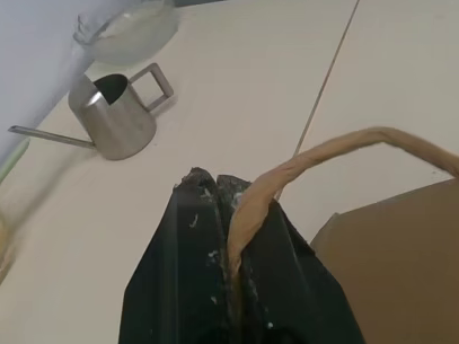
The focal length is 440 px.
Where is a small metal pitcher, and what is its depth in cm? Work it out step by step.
Pixel: (106, 104)
Edge pixels: (84, 75), (98, 150)
Size in pixels = sqrt((98 - 84)^2 + (150 - 75)^2) = 76 px
Real size: about 8.5 cm
Depth = focal length * real size / size in pixels = 440 * 8.5 / 76 = 49.2 cm
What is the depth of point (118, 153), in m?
0.503
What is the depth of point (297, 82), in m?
0.471
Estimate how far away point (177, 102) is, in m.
0.547
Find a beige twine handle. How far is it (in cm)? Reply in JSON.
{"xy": [252, 221], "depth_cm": 6.8}
